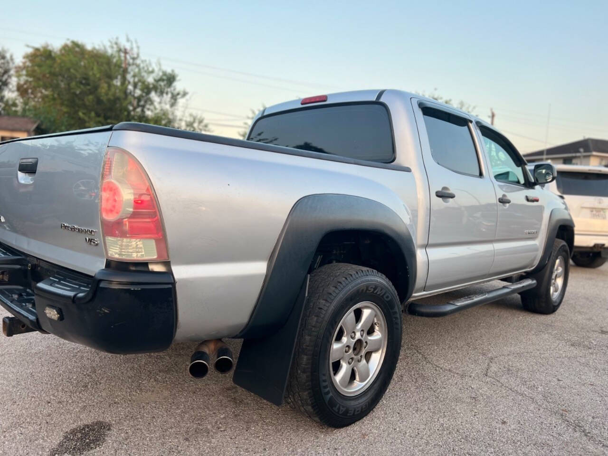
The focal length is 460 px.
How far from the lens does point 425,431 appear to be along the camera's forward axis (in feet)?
8.09

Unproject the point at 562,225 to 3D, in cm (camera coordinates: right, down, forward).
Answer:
(287, -3, 509)

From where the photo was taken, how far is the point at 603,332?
447cm

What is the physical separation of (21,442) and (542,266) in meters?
4.60

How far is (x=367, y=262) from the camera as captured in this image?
121 inches

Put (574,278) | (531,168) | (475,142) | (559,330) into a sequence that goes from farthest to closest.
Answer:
(574,278)
(531,168)
(559,330)
(475,142)

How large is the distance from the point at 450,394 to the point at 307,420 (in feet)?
3.25

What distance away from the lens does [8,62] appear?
1833 inches

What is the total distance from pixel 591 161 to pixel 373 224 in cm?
4456

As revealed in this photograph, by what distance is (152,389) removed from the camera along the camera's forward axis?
2809 mm

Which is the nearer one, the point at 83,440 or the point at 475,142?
the point at 83,440

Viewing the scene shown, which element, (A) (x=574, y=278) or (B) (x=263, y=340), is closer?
(B) (x=263, y=340)

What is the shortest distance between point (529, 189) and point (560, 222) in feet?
2.57

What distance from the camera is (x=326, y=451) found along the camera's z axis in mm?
2246

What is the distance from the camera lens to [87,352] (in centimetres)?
331

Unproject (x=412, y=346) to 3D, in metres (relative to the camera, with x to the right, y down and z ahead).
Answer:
(0.89, 0.98, 3.79)

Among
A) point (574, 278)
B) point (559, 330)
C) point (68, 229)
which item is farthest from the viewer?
point (574, 278)

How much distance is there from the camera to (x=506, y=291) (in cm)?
392

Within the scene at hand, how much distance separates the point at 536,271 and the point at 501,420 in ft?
8.38

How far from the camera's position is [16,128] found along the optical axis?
3594 centimetres

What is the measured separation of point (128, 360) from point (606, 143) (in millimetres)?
51542

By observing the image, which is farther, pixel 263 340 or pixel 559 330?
pixel 559 330

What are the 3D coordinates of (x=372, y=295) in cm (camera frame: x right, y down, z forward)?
(38, 37, 252)
